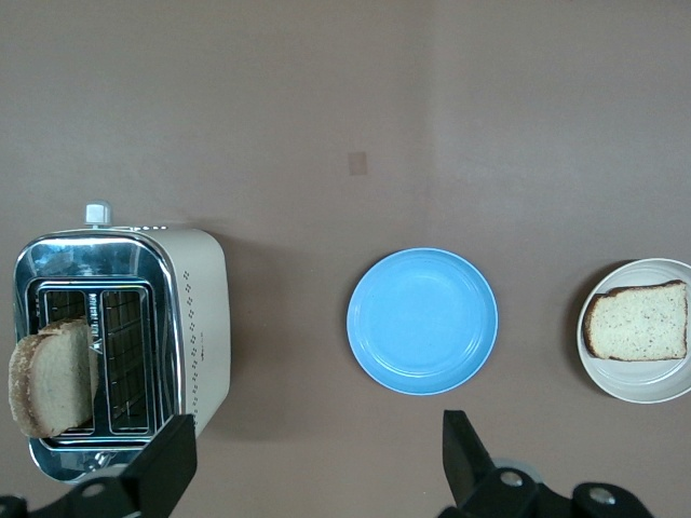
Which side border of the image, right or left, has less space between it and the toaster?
Left
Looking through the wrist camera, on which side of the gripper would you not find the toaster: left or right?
Right
